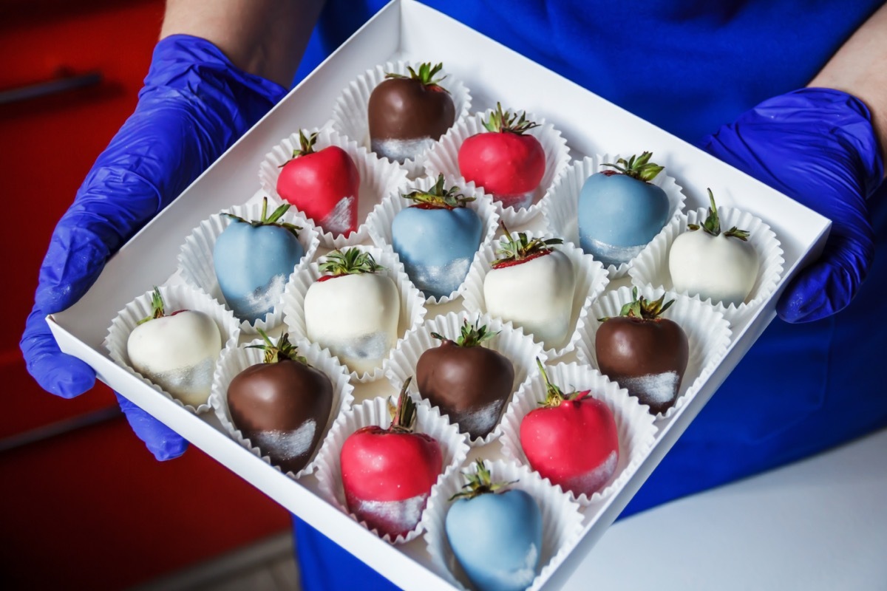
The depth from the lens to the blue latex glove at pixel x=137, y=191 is 0.60 meters.
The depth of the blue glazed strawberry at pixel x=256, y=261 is 0.58 meters.
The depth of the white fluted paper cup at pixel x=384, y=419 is 0.55 meters.
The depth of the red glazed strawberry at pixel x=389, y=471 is 0.51 meters.
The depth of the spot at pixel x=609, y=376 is 0.55 meters.
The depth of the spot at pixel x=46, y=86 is 0.81 meters.
